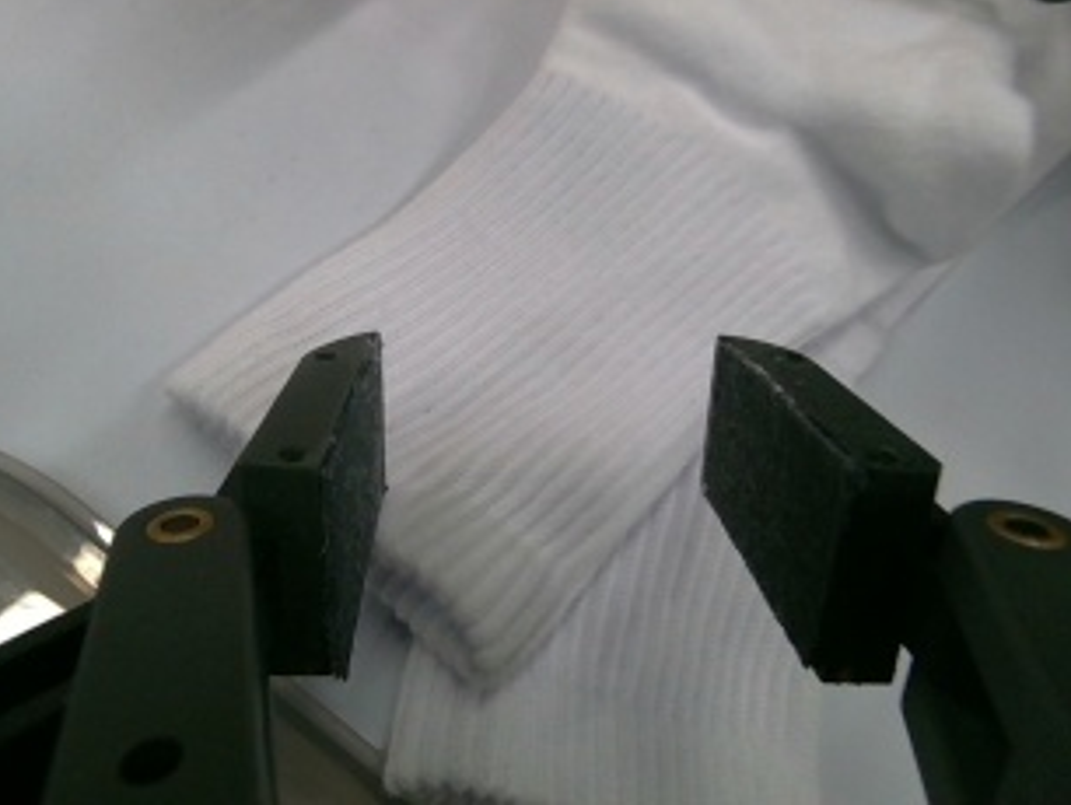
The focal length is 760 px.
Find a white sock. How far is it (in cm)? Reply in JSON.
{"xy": [775, 131], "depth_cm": 16.6}
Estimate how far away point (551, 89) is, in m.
0.167
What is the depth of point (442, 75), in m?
0.164
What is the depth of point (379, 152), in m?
0.154
